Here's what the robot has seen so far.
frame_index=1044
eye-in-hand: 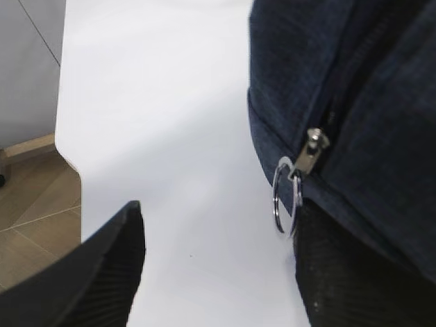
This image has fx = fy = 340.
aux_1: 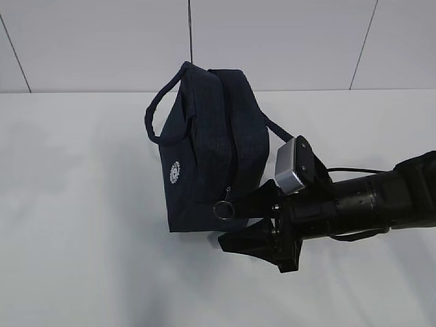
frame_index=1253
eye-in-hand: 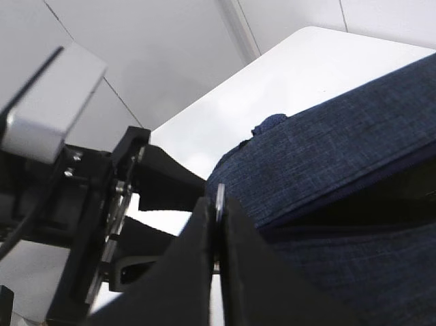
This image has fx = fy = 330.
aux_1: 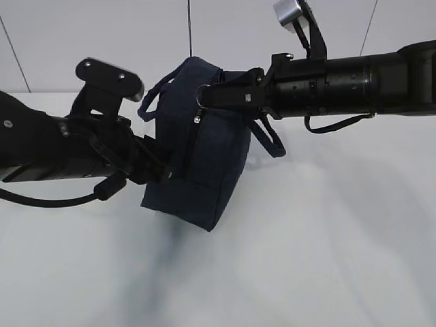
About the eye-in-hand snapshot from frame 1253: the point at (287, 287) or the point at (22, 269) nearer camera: The point at (287, 287)
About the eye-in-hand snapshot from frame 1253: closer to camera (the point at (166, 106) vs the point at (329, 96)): The point at (329, 96)
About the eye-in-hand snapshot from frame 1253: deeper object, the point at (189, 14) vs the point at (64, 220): The point at (189, 14)
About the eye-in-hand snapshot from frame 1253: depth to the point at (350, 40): 63.2 cm
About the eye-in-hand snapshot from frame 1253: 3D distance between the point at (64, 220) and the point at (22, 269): 131.4 cm
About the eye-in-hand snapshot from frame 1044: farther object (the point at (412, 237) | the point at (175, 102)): The point at (175, 102)
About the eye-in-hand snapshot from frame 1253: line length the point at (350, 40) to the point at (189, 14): 53.8 cm
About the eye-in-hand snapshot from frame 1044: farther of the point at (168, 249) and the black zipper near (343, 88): The point at (168, 249)
